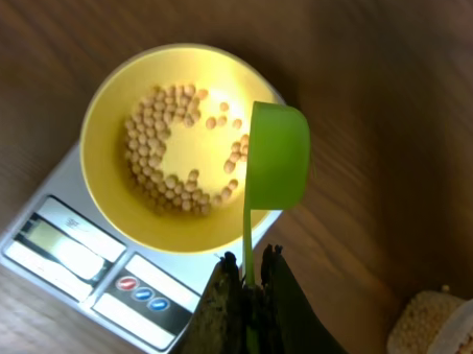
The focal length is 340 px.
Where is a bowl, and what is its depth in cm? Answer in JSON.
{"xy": [183, 63], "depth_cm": 20.5}
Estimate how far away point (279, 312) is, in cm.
6.5
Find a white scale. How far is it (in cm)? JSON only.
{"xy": [134, 286], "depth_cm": 25.2}
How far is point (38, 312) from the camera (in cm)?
25.4
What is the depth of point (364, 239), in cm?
31.8
